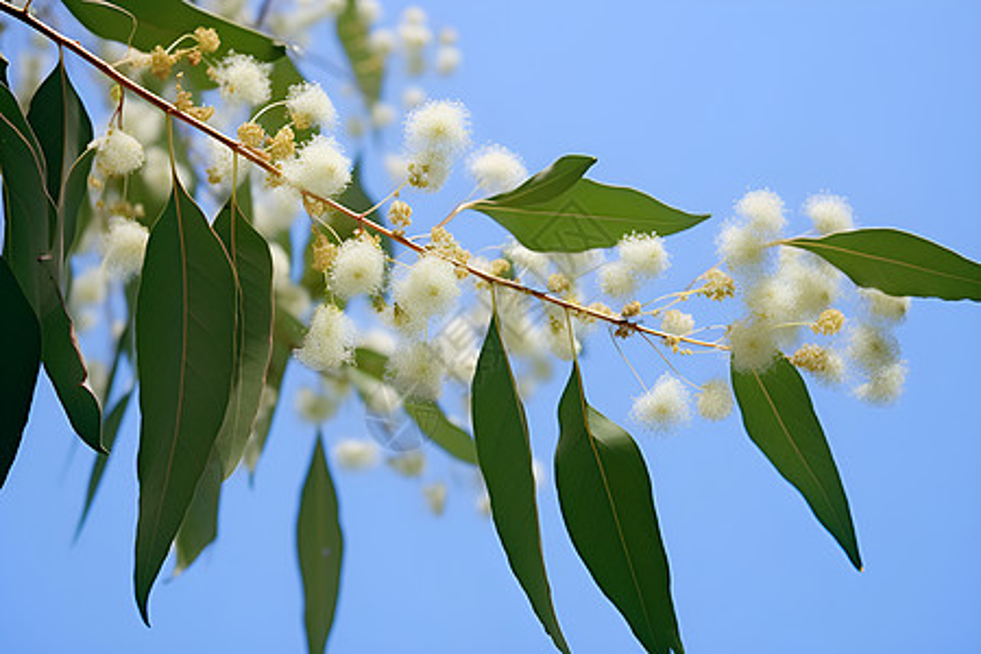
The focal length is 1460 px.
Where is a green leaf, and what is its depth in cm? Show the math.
Pixel: (177, 371)
Endpoints: (147, 620), (186, 192)
Size in pixels = √((186 − 147)² + (620 − 192)²) = 430 px
Physical size ≈ 9.5 cm
Distance from the camera = focal length × physical size ÷ size in pixels = 1460 × 9.5 ÷ 430 = 32.3 cm
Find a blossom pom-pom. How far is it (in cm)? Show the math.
Pixel: (426, 291)
Endpoints: (400, 325), (447, 262)
Size in pixels = √((447 − 400)² + (325 − 262)²) = 79 px
Physical size ≈ 1.7 cm
Distance from the camera = focal length × physical size ÷ size in pixels = 1460 × 1.7 ÷ 79 = 31.4 cm
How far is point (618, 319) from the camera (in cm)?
32.4
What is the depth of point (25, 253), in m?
0.341
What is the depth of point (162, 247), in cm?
33.2
